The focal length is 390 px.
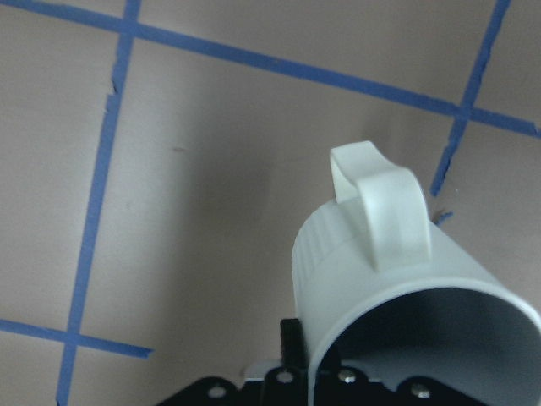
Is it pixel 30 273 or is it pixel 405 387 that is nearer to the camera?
pixel 405 387

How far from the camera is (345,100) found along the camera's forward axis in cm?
27.4

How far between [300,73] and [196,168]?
0.099m

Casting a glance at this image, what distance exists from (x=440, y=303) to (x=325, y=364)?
9.5 cm

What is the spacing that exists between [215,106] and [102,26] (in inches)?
3.50

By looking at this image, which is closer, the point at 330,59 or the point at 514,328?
the point at 514,328

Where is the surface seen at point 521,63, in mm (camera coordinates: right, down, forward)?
(173, -98, 272)

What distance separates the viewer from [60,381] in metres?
0.315

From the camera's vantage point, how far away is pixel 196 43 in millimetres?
263

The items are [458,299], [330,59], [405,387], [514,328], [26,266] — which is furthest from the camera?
[26,266]

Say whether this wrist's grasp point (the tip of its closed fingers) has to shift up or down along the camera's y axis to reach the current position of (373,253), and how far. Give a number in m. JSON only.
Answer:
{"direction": "up", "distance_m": 0.041}

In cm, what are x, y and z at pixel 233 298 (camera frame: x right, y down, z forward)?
(-3.0, 7.2, 30.4)

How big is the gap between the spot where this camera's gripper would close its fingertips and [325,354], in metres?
0.035

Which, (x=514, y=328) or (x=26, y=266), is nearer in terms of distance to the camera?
(x=514, y=328)

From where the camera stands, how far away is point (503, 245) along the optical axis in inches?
11.87

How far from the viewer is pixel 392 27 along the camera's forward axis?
0.867 feet

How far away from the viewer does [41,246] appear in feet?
0.951

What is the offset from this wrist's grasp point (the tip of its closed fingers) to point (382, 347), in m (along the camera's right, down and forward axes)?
(0.042, 0.014, 0.035)

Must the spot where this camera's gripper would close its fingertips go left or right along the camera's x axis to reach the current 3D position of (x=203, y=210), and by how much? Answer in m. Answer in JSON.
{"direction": "left", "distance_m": 0.063}

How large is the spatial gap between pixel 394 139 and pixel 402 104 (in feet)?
0.080

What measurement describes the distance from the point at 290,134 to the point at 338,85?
0.047 meters

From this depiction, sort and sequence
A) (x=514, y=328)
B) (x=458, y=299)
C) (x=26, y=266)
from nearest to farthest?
(x=514, y=328) < (x=458, y=299) < (x=26, y=266)

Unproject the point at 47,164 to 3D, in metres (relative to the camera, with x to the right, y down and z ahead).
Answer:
(-0.159, -0.028, 0.277)

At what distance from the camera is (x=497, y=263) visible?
0.304 metres

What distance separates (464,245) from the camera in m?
0.300

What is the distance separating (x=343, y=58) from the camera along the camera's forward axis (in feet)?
0.878

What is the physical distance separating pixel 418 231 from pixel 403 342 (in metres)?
0.089
